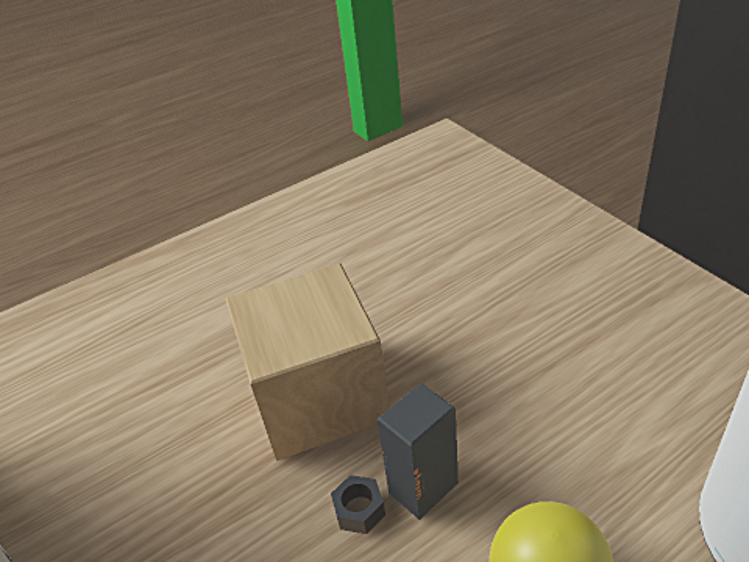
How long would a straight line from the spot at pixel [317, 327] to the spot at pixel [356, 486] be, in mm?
67
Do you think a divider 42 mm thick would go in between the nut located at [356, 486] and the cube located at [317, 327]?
nope
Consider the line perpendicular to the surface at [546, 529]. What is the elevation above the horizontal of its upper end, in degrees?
81
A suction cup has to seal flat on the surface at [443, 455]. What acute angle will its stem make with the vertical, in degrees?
90
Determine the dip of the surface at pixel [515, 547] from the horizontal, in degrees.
39
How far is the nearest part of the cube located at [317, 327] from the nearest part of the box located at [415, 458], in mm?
27
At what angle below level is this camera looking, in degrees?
41
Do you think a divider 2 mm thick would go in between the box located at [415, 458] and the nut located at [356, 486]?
yep
